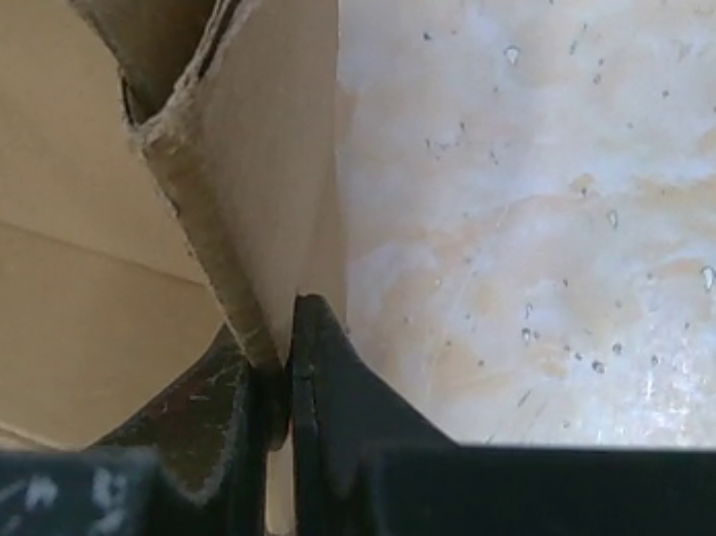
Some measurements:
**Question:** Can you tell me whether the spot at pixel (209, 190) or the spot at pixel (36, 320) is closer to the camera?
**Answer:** spot at pixel (209, 190)

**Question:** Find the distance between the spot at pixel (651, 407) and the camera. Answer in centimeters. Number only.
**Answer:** 23.3

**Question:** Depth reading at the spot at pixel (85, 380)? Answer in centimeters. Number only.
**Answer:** 24.4

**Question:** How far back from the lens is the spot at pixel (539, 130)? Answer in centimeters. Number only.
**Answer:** 24.1

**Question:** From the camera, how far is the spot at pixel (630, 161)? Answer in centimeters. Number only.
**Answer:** 23.7

